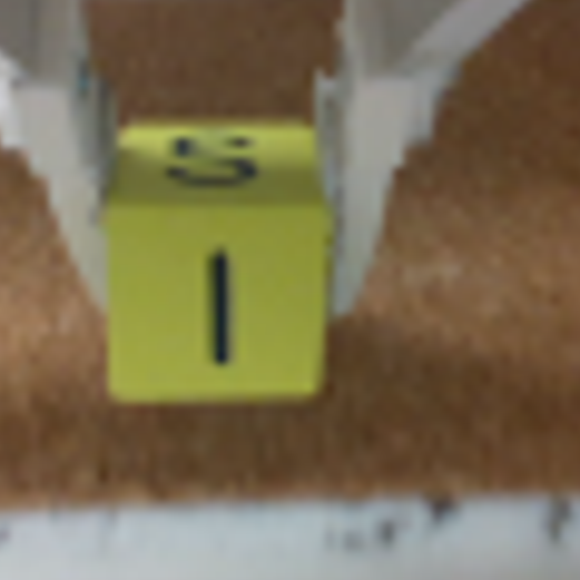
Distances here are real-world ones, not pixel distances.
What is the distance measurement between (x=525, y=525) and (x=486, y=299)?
0.204ft

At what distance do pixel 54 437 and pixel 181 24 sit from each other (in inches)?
11.31

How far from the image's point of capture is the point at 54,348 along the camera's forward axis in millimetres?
212

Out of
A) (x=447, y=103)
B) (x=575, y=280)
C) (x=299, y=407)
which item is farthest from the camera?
(x=447, y=103)

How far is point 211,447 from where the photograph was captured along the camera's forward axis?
0.617 ft

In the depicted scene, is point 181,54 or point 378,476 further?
point 181,54

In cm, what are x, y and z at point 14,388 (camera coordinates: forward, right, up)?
(20.2, -5.4, -1.9)

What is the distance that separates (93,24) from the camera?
442mm

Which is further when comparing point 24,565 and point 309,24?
point 309,24

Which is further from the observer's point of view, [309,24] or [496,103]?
[309,24]

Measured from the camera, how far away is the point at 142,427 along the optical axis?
0.192m

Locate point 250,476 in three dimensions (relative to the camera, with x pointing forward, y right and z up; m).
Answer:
(0.183, -0.007, -0.033)

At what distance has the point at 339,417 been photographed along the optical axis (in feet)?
0.639

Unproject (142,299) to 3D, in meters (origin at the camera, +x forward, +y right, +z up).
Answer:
(0.176, -0.025, -0.002)

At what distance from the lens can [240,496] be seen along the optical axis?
0.591 ft

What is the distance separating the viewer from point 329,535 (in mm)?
178

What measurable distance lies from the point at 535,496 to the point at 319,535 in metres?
0.038

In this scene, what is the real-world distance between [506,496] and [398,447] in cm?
2.0

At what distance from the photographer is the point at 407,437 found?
0.190 metres

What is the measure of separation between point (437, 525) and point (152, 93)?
0.236 metres

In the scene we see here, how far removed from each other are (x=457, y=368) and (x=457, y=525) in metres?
0.037

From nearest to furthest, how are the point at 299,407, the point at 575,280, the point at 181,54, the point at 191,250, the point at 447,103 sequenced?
the point at 191,250 → the point at 299,407 → the point at 575,280 → the point at 447,103 → the point at 181,54

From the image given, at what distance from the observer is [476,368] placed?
0.682ft
